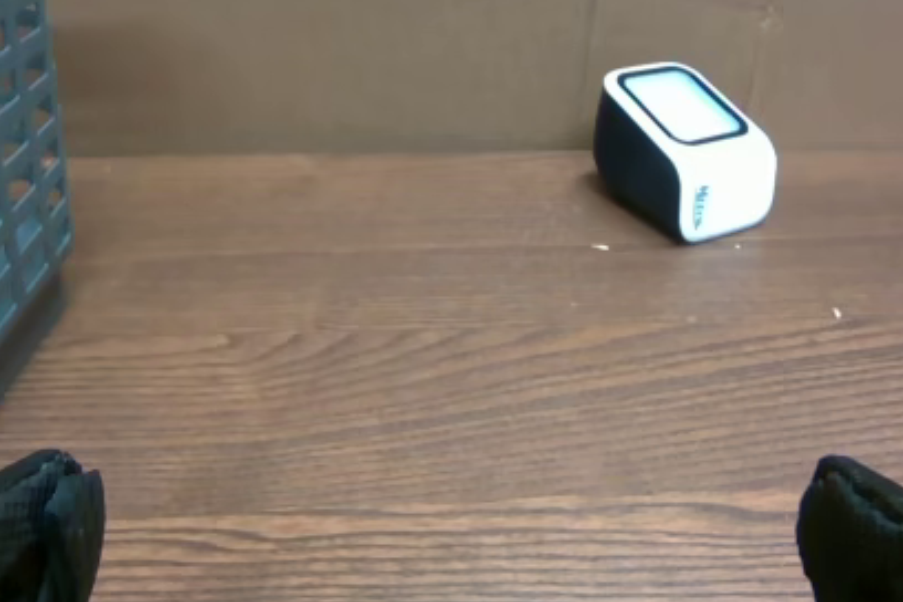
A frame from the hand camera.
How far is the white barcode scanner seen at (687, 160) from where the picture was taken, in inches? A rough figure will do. Around 18 inches.
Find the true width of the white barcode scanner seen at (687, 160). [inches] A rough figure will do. About 4 inches, judging by the image.
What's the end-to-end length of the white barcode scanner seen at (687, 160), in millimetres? 144 millimetres end to end.
